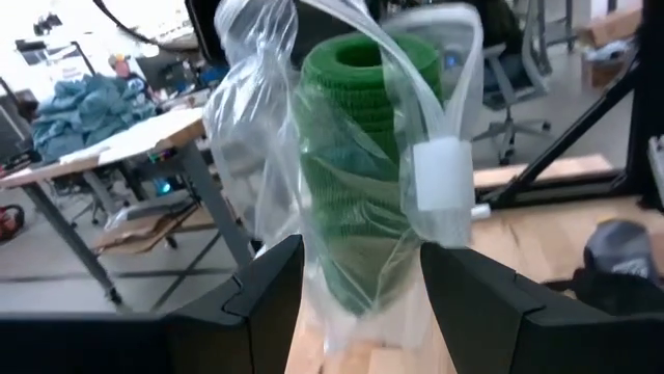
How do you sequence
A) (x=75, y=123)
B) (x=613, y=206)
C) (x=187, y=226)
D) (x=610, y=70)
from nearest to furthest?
1. (x=613, y=206)
2. (x=75, y=123)
3. (x=187, y=226)
4. (x=610, y=70)

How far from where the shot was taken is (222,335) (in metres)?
0.045

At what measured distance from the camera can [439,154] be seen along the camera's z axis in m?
0.098

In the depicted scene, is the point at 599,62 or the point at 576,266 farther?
the point at 599,62

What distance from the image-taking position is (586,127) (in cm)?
58.5

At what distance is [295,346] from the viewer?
54.0 centimetres

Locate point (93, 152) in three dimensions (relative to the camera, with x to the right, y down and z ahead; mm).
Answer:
(-1084, -170, 1501)

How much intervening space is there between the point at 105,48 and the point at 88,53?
19.2cm

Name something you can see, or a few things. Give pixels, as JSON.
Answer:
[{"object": "bag", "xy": [260, 104]}, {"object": "bandage", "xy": [348, 167]}]

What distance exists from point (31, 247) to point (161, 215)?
2837mm

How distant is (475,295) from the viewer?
0.073 m

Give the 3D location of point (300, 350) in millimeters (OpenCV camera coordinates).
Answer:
(-54, 255, 531)

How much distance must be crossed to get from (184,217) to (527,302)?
87.44 inches

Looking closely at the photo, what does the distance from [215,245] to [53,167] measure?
129.0 cm

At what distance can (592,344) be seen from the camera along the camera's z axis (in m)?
0.045

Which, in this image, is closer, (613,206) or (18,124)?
(613,206)

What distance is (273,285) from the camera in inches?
2.74

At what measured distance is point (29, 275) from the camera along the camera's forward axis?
10.164ft
